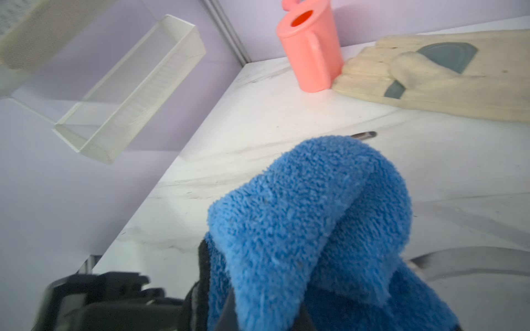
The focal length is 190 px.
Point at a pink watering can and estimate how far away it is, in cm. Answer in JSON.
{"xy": [306, 30], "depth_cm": 28.5}
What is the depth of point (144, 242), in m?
0.411
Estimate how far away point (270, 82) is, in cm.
48.9
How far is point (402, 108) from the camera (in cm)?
25.8
